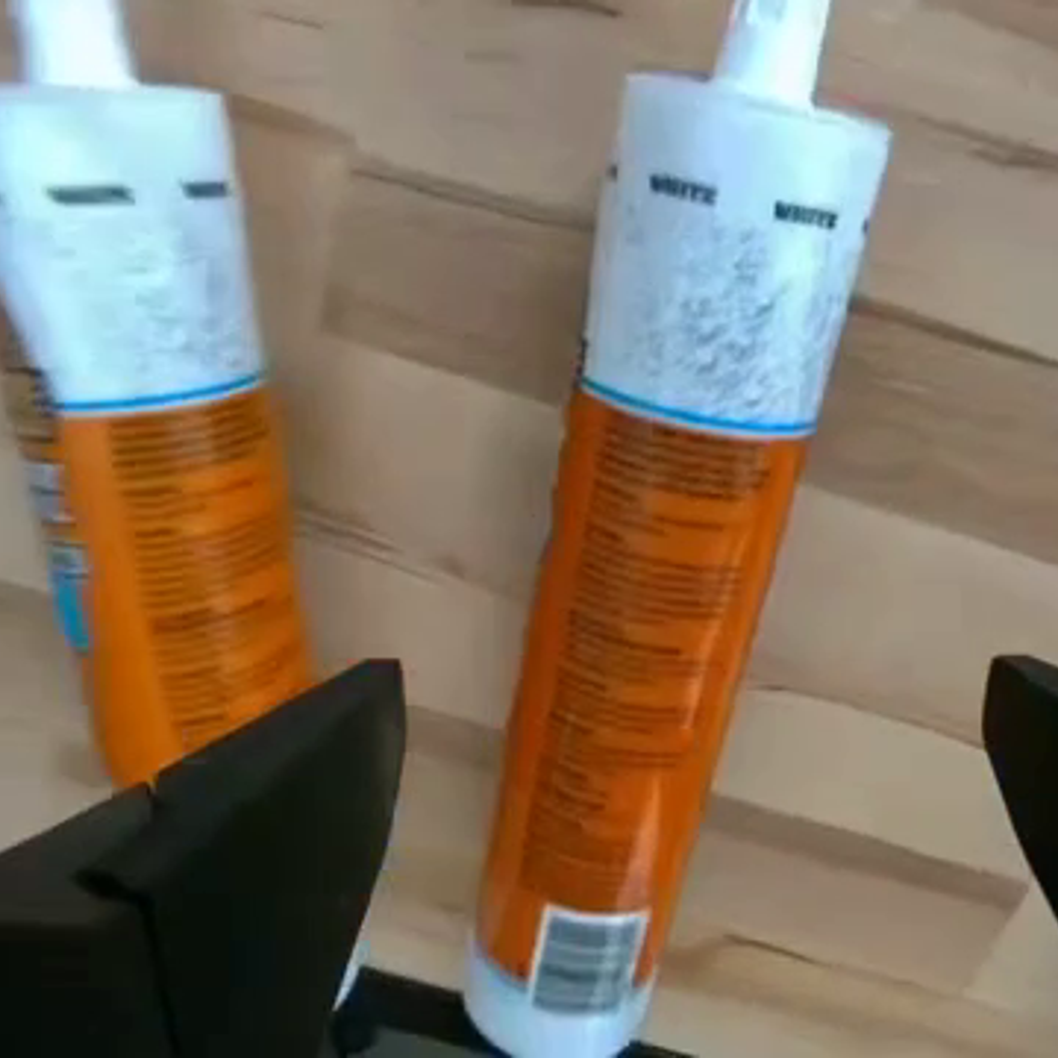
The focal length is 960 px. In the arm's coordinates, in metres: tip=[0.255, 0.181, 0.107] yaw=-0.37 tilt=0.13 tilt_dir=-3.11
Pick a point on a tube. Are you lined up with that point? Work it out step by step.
Tube: pixel (739, 195)
Going straight down, the gripper lands at: (726, 499)
Gap right in the picture ≈ 0.000 m
Gap up in the picture ≈ 0.049 m
Picture right, in the arm's axes = (cos(yaw), sin(yaw)) = (cos(-0.37), sin(-0.37)) = (0.932, -0.362)
Picture up, in the arm's axes = (-sin(yaw), cos(yaw)) = (0.362, 0.932)
Move = gap right * picture right + gap up * picture up = 0.000 * (0.932, -0.362) + 0.049 * (0.362, 0.932) = (0.018, 0.046) m
Target = tip + move = (0.255, 0.181) + (0.018, 0.046) = (0.273, 0.227) m
Distance to move = sqrt(0.018^2 + 0.046^2) = 0.049 m
Lined up (within 0.02 m)? 0.049 >= 0.02, so no
